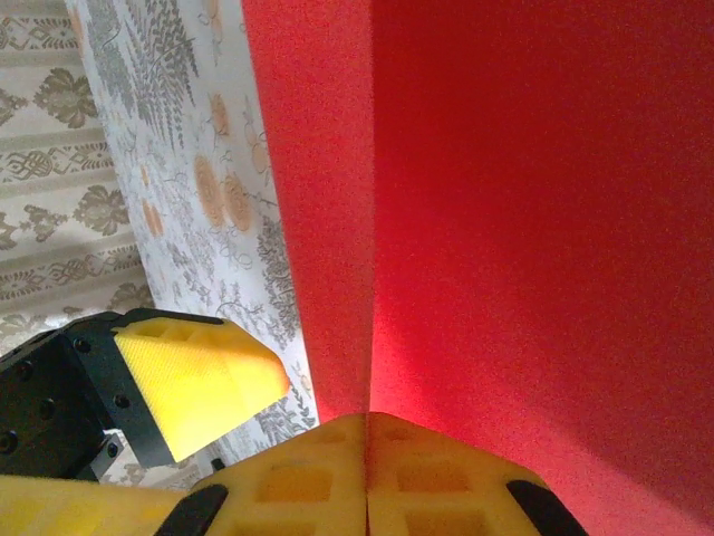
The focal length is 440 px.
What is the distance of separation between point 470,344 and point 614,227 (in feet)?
0.142

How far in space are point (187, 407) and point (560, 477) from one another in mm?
128

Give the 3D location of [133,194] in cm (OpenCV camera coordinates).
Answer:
(-23.8, -7.6, 45.4)

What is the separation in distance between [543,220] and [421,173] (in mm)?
30

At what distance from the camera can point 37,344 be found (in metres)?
0.152

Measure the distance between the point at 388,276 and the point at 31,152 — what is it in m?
0.592

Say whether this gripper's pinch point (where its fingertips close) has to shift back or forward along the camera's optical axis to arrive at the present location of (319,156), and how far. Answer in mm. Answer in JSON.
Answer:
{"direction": "forward", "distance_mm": 30}

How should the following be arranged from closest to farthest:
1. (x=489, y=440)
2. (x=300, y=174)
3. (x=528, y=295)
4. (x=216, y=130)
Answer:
1. (x=528, y=295)
2. (x=489, y=440)
3. (x=300, y=174)
4. (x=216, y=130)

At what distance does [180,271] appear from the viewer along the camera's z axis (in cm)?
36.9

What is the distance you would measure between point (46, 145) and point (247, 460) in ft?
2.018

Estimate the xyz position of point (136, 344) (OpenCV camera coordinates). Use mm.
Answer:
(-80, 28, 155)

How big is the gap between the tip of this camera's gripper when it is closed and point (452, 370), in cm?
2.8

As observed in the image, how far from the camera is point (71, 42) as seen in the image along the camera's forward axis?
1.697 ft

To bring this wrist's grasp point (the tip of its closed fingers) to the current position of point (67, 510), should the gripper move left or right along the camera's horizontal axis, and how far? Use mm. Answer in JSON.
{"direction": "left", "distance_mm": 61}

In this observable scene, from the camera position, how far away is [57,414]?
14.9 cm

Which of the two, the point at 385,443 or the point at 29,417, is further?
the point at 29,417

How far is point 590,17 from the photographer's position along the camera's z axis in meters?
0.062

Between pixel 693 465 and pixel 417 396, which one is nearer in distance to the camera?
pixel 693 465

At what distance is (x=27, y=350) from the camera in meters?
0.147

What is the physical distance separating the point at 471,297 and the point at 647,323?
35 millimetres

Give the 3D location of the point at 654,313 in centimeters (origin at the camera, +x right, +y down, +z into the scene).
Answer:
(4.6, 0.7, 6.7)

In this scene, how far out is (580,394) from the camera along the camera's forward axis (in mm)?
83

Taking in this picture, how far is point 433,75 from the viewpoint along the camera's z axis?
87mm

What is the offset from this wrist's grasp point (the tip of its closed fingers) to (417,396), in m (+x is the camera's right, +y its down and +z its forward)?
(0.015, 0.001, 0.029)

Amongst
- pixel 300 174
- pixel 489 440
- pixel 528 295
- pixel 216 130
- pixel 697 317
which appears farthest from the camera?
pixel 216 130

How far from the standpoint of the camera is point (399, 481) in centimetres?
6.8

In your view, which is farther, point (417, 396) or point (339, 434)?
point (417, 396)
